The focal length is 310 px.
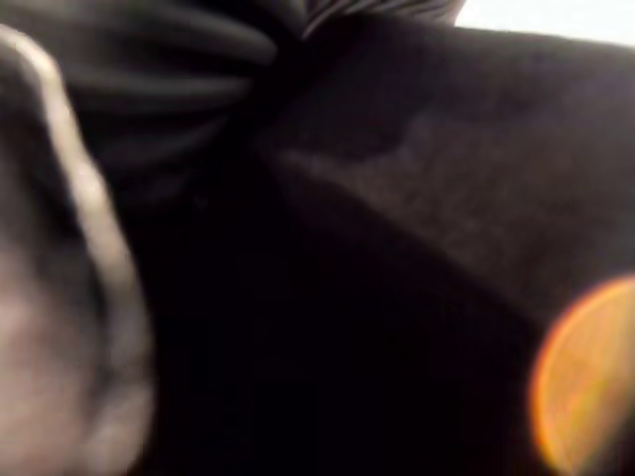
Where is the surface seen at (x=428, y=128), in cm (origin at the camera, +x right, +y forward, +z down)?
(3.0, 7.5, -3.0)

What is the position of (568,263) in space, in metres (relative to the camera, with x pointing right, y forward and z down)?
(0.043, 0.050, 0.002)

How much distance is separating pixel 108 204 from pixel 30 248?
0.02m

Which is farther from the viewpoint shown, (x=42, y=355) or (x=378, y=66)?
(x=378, y=66)

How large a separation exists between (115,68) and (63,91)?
27 mm

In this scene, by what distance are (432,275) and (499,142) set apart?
0.03 meters

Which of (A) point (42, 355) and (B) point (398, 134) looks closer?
(A) point (42, 355)

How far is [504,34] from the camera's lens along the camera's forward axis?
6.3 centimetres

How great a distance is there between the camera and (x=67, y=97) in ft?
0.20

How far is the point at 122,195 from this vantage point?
75 millimetres

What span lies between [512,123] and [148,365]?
3.34 inches

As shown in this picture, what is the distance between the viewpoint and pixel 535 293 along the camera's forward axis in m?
0.05

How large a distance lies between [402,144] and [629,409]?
6.2 cm

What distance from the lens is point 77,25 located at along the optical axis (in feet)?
0.21

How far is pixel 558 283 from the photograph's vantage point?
5.0 cm

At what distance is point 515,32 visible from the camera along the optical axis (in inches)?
2.47

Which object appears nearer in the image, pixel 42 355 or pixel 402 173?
pixel 42 355

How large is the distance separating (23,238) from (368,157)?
0.390 ft

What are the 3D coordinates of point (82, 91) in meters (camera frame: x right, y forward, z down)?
(-0.047, 0.067, -0.035)

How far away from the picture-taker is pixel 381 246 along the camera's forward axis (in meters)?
0.07

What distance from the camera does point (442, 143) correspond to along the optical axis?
7.6cm
